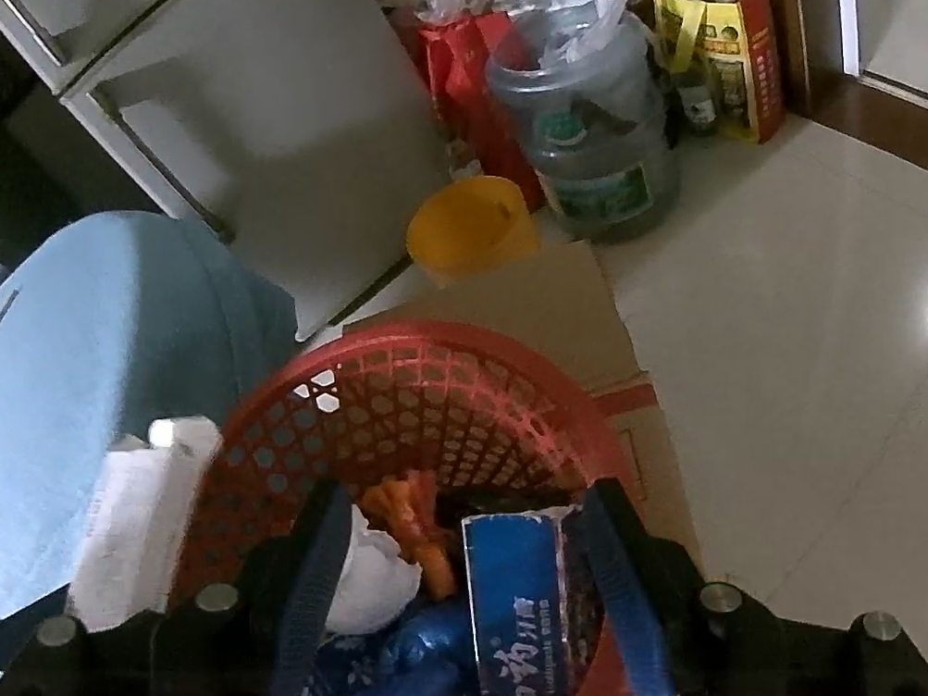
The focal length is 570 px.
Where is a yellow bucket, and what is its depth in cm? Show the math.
Location: (471, 233)
Edge pixels: (406, 250), (527, 205)
Size in pixels = sqrt((527 - 406)^2 + (250 - 205)^2) = 129 px
Physical size: about 19.9 cm
Distance = focal length * physical size / size in pixels = 570 * 19.9 / 129 = 87.9 cm
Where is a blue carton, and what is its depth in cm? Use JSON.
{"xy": [517, 613], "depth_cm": 21.9}
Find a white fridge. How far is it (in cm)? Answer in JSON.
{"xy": [230, 57], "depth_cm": 77.6}
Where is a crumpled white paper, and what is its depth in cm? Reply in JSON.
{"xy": [374, 580], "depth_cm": 24.8}
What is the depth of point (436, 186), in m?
1.115
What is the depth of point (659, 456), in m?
0.337
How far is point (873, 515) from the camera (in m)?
0.560
